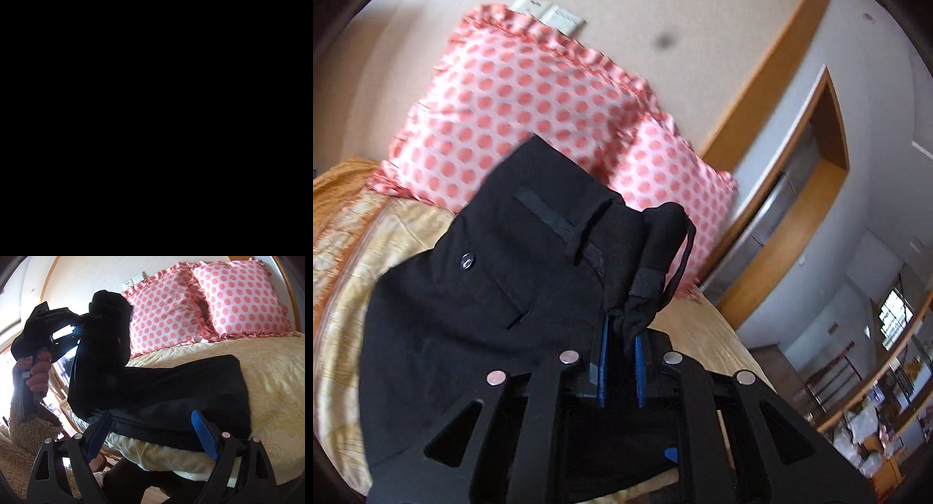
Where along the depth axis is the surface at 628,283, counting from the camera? I'd estimate 10.7 centimeters.
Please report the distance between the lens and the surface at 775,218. It's about 157.2 centimeters away.
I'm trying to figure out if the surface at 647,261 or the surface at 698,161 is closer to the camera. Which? I'd say the surface at 647,261.
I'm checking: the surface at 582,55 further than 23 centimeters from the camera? Yes
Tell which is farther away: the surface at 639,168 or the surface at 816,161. My answer is the surface at 816,161.
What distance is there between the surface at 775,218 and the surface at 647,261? approx 189.8 centimeters
